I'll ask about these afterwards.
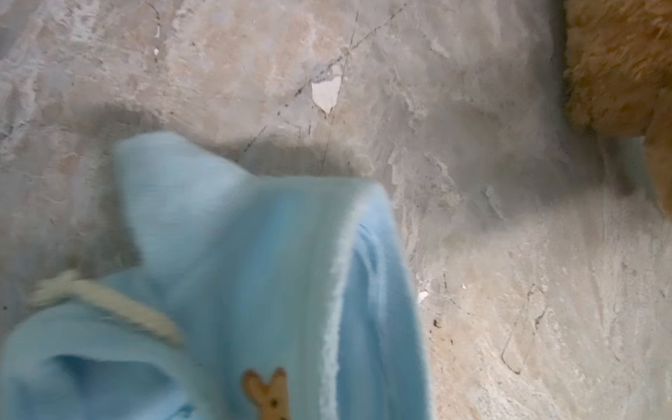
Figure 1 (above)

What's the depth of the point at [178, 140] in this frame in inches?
6.2 inches

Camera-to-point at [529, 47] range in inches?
11.2 inches

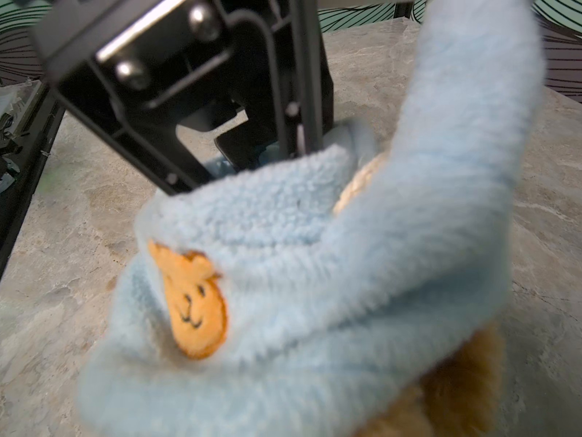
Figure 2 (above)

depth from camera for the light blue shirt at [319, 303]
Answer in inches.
1.8 inches

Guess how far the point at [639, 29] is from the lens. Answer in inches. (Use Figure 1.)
9.5 inches

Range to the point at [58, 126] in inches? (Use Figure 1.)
5.8 inches

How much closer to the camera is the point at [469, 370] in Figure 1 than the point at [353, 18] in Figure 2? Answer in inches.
14.3 inches

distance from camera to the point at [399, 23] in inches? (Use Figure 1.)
9.2 inches

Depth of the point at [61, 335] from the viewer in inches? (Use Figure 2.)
7.8 inches

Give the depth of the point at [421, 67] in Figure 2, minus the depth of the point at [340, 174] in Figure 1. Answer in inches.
-6.1 inches

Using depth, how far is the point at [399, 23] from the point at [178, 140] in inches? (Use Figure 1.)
5.7 inches

